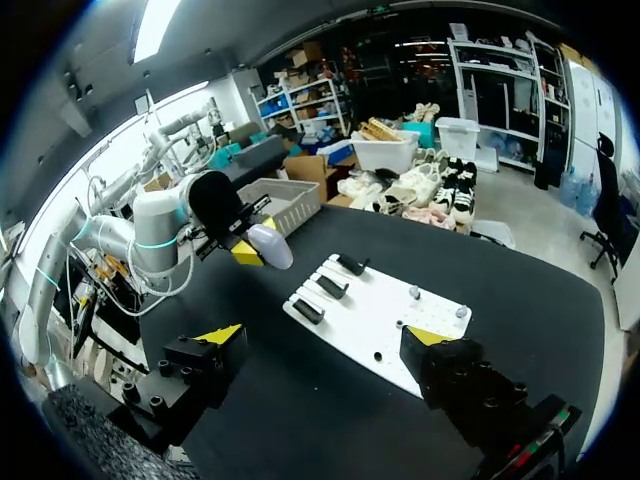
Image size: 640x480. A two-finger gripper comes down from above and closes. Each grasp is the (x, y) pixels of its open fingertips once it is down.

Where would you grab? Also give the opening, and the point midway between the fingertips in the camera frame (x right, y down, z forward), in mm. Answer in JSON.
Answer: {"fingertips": [[326, 300], [340, 283]], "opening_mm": 41, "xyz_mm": [17, 72, 370]}

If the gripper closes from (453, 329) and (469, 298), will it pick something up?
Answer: Yes

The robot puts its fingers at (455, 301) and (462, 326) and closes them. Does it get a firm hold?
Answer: Yes

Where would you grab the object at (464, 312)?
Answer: [[457, 304], [466, 322]]

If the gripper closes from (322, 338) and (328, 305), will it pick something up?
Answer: Yes

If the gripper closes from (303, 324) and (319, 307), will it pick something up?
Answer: Yes

